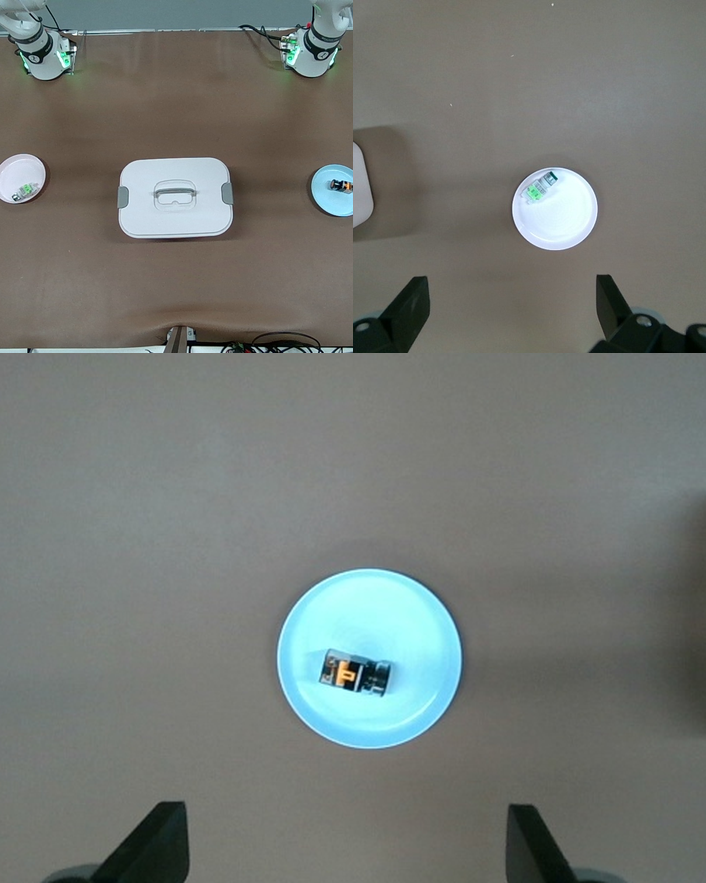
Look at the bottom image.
What distance separates the switch at 352,672 from the camera?
20.9 in

Tell me how far into the scene the spot at pixel 419,535 sits, measured from the camera.
21.4 in

distance camera the spot at pixel 349,843
23.5 in

What's the camera depth reading for the spot at pixel 207,844?
24.0 in

Does the gap between the lens and the spot at pixel 646,862 exceed 35 in? True or false?
False

Is the separation between the spot at pixel 562,619 and the camera under 10 in? True or false?
False

distance camera the spot at pixel 354,507
21.5 in

what depth is the spot at pixel 520,752 at
22.4 in

